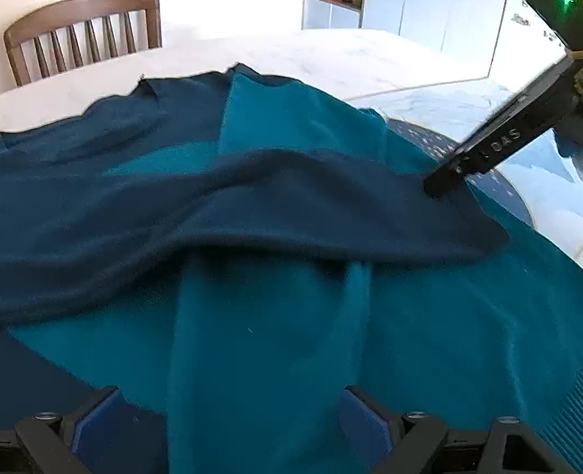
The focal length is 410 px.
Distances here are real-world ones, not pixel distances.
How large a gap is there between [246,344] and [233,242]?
0.198 feet

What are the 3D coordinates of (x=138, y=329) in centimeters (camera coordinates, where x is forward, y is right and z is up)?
(20.1, -7.9, -4.7)

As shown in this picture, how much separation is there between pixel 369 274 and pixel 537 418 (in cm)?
12.9

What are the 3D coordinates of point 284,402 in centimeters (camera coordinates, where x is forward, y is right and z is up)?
(17.6, -0.2, -7.3)

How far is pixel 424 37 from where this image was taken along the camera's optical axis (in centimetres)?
220.8

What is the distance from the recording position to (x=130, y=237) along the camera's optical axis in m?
0.238

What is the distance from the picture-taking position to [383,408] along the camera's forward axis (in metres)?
0.110

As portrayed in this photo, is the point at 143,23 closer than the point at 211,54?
No

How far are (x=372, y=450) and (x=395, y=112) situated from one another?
40.5 centimetres

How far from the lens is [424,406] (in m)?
0.185

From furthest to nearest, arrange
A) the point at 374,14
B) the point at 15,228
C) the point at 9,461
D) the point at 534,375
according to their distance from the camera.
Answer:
the point at 374,14 → the point at 15,228 → the point at 534,375 → the point at 9,461

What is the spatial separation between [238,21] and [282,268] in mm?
1289

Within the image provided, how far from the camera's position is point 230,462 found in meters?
0.151

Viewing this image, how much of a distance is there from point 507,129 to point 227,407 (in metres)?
0.210

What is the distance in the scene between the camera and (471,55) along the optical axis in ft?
6.543

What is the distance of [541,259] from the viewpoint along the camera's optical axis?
10.39 inches

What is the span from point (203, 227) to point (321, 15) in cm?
314.3

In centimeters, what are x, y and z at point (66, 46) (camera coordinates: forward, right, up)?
(94.7, -59.0, 55.5)

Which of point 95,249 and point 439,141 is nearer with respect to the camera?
point 95,249

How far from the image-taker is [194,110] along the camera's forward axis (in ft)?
1.272

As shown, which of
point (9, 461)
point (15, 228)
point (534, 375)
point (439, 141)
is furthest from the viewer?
point (439, 141)

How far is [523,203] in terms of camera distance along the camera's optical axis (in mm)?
345

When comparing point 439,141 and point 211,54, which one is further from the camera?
point 211,54
